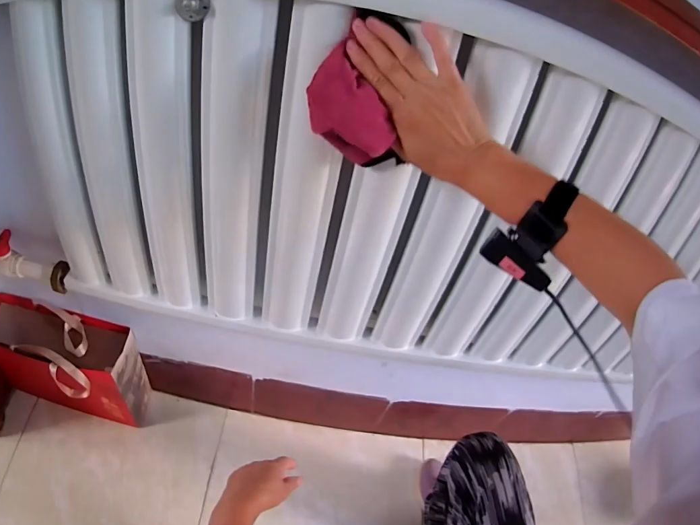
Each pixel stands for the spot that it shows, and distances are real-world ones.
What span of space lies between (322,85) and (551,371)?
62.0cm

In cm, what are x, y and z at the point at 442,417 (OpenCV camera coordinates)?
(22.7, 37.3, 93.6)

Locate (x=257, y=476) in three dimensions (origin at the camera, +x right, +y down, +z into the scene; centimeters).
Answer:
(-10.0, 24.4, 41.7)

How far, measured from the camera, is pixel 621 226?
0.281 metres

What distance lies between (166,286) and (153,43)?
1.206ft

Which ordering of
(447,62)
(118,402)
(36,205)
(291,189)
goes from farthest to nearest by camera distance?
(118,402), (36,205), (291,189), (447,62)

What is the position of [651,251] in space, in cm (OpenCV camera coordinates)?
(24.6, -0.7, 27.2)

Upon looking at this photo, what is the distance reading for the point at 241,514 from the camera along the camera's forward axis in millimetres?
360

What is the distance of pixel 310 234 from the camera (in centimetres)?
50.0

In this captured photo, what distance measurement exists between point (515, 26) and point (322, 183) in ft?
0.866

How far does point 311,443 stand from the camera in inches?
36.25

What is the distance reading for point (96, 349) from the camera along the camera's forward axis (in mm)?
711

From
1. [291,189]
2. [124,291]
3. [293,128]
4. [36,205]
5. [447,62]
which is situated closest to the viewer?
[447,62]

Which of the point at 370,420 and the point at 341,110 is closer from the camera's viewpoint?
the point at 341,110

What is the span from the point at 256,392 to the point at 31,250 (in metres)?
0.573

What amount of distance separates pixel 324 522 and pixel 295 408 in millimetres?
276

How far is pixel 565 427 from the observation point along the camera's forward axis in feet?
3.230

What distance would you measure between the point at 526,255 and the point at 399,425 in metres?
0.728

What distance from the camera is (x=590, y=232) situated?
0.291m

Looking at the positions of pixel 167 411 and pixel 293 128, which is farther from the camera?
pixel 167 411

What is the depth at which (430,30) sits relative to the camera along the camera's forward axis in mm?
305

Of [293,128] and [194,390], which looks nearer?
[293,128]

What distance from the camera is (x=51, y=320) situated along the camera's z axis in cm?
71.6
